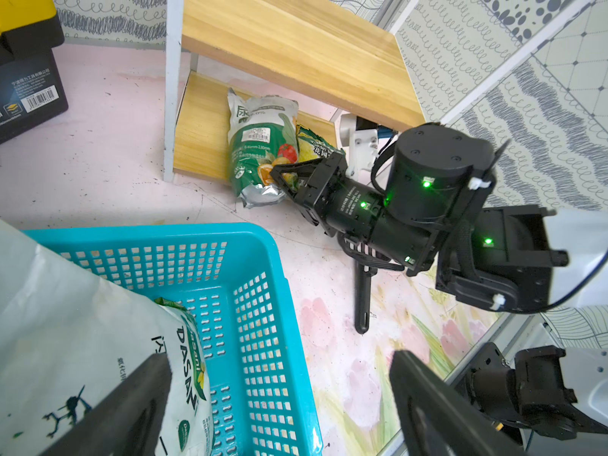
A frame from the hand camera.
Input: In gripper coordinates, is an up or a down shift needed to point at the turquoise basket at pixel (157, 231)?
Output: Down.
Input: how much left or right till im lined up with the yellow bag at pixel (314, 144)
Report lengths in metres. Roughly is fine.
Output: Right 0.06 metres.
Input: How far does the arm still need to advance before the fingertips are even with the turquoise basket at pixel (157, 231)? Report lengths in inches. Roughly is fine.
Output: Roughly 6 inches.
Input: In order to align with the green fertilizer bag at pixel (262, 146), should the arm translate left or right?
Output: Left.
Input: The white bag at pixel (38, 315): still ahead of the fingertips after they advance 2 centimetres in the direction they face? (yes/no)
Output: Yes.
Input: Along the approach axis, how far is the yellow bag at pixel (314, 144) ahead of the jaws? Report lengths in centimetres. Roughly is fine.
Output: Roughly 39 centimetres.
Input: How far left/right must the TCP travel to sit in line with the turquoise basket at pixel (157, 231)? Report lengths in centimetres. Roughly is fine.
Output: Left 12 centimetres.
